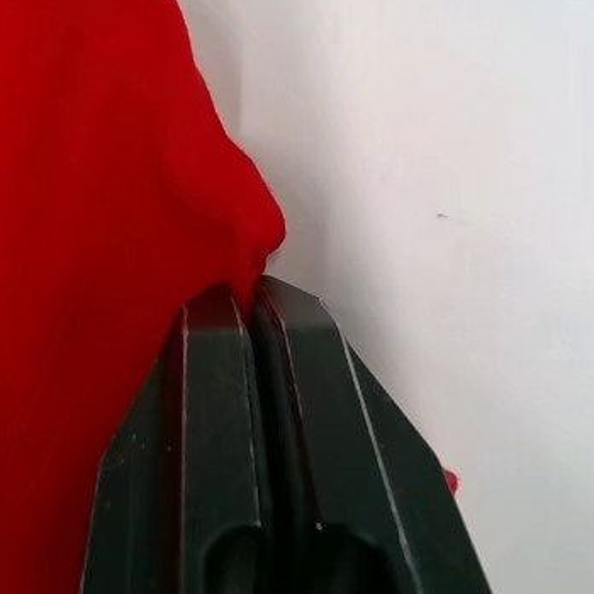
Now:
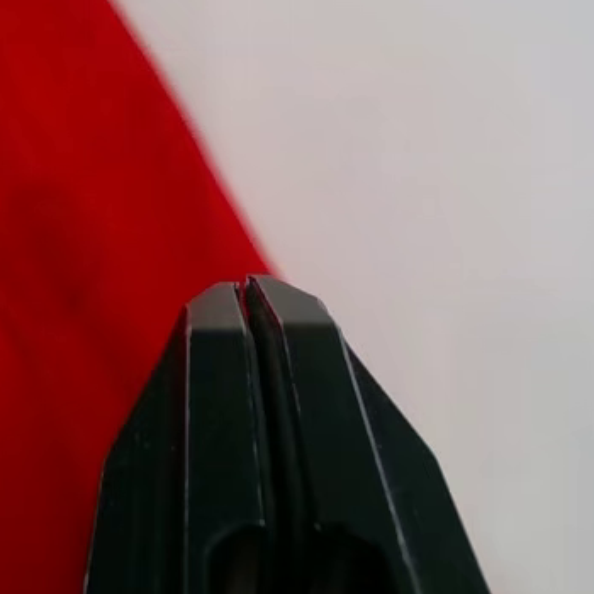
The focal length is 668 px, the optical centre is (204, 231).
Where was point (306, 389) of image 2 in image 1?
on the gripper
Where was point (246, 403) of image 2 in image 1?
on the gripper
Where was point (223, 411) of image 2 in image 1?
on the gripper
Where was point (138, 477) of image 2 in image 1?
on the gripper
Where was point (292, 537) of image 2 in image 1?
on the gripper
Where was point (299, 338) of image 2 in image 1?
on the gripper
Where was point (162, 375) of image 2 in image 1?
on the gripper
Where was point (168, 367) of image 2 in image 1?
on the gripper
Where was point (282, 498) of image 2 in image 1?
on the gripper
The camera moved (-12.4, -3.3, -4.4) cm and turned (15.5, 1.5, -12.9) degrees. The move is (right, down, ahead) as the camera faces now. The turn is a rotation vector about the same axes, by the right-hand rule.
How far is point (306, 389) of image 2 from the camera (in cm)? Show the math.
Same point in image 1: it moves with the camera, so can't triangulate
Depth by eye ≈ 6.5 cm
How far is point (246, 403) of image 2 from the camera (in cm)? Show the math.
Same point in image 1: it moves with the camera, so can't triangulate
Depth by eye ≈ 6.5 cm
